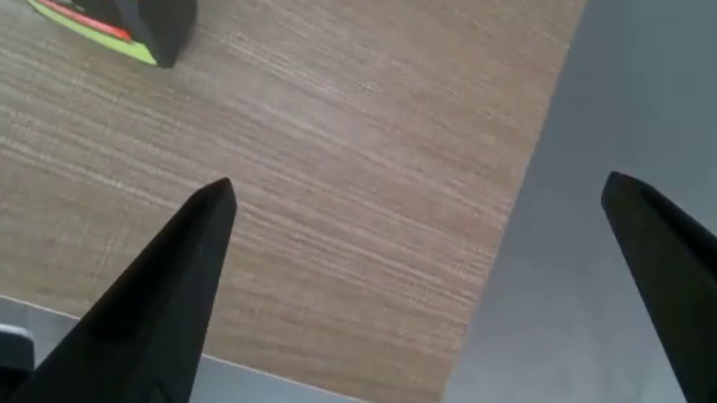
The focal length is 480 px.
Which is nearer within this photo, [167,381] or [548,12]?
[167,381]

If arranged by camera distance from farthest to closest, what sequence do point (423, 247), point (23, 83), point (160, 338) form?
1. point (423, 247)
2. point (23, 83)
3. point (160, 338)

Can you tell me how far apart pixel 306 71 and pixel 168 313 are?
188 mm

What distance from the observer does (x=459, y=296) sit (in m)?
0.270

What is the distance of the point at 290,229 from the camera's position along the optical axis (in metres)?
0.246

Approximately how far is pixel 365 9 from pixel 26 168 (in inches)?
7.07

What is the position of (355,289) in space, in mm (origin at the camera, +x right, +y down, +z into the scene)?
(-1, 47, 254)

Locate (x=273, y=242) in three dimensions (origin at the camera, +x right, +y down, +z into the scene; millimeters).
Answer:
(-43, 21, 244)

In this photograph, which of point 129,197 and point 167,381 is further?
point 129,197

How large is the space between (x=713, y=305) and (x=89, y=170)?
9.30 inches

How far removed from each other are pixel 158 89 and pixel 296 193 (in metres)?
0.081

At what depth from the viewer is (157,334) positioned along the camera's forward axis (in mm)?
78

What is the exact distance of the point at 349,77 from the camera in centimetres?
25.5

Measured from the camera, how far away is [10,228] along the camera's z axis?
0.215 meters

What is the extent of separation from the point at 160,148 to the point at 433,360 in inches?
7.15

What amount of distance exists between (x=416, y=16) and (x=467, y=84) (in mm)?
47

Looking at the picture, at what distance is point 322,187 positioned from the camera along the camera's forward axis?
0.821 ft

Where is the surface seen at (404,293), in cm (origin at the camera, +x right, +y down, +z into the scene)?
(2.6, 5.1, 26.1)

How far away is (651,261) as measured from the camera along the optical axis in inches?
3.86

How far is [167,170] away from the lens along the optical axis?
231 millimetres

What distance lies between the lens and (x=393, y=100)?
26.1 cm

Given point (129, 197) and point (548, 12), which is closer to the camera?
point (129, 197)

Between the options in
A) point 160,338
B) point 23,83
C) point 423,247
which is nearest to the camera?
point 160,338
